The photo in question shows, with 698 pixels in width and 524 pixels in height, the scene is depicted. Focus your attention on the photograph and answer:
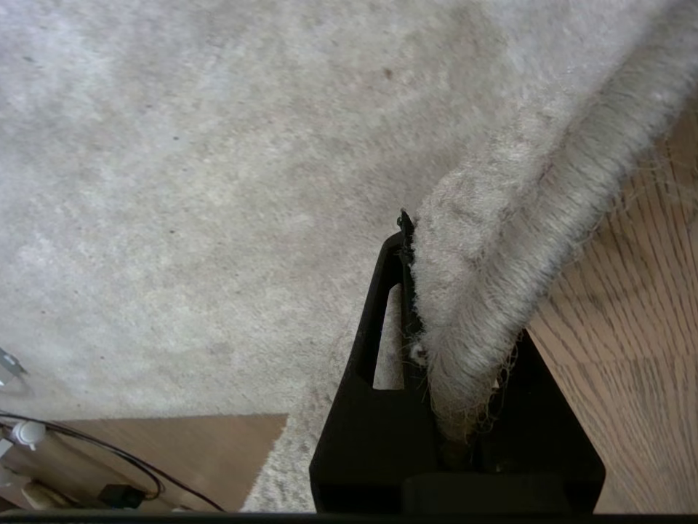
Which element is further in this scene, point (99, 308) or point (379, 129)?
point (99, 308)

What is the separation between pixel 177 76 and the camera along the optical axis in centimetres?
29.5

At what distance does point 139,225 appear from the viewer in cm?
40.5

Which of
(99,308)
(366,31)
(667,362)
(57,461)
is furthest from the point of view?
(57,461)

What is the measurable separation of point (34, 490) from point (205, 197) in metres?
1.293

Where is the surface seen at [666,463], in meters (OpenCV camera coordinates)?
(0.259, 0.165, 0.361)

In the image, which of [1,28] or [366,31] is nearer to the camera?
[366,31]

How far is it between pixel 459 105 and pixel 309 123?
0.089 metres

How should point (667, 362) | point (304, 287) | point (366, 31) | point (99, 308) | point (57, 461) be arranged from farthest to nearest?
point (57, 461) > point (99, 308) > point (304, 287) > point (667, 362) > point (366, 31)

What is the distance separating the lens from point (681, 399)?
0.313m

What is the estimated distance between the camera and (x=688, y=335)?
0.911 ft

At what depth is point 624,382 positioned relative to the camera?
0.326 meters

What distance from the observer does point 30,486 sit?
49.77 inches

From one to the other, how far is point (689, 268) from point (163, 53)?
0.326 m

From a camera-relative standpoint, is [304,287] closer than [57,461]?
Yes

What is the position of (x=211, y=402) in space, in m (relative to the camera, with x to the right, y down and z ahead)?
(-0.163, 0.168, 0.583)

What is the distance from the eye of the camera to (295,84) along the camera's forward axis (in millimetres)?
269

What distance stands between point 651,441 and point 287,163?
34.8 centimetres

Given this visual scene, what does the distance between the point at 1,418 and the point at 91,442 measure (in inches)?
7.49

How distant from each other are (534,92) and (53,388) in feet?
2.605

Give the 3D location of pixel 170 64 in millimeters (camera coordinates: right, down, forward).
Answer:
(-104, -116, 292)

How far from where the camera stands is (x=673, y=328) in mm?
279

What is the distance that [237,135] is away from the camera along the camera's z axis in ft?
1.006
